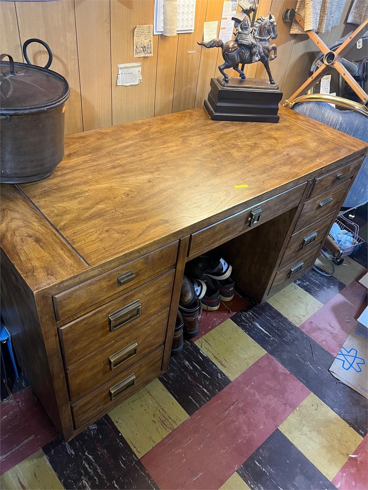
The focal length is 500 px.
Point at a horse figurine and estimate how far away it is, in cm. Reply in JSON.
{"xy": [245, 51], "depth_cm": 178.1}
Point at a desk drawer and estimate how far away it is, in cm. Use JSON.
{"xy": [114, 283], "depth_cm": 131.4}
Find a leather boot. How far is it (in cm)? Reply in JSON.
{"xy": [178, 335], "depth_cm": 184.9}
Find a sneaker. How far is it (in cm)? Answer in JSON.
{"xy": [208, 268], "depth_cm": 204.3}
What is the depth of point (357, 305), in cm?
226.0
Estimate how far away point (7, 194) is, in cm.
137.6
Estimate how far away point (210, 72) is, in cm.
198.8
